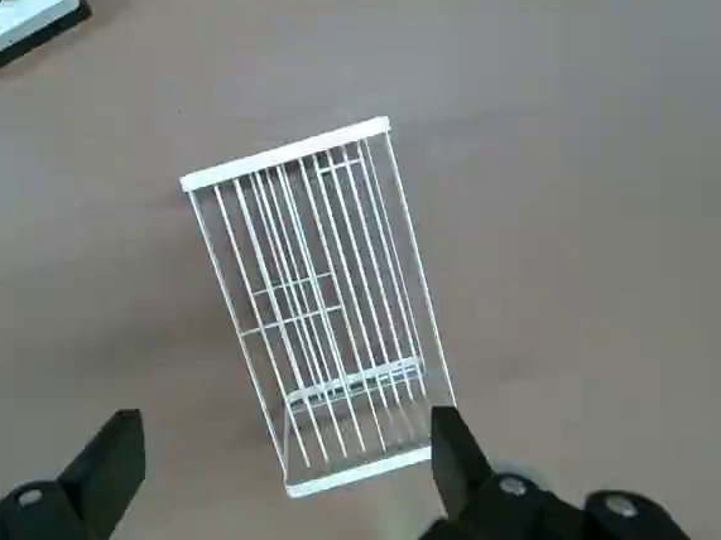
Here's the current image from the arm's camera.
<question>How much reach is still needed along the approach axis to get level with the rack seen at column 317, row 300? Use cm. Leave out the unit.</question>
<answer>43</answer>
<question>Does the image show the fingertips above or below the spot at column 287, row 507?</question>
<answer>above</answer>
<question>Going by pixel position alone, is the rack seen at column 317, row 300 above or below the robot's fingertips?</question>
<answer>above</answer>
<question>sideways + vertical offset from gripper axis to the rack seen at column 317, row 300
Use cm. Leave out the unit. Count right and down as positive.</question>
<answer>[1, 7]</answer>
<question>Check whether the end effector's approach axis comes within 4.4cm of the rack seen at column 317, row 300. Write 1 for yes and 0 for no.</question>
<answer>0</answer>
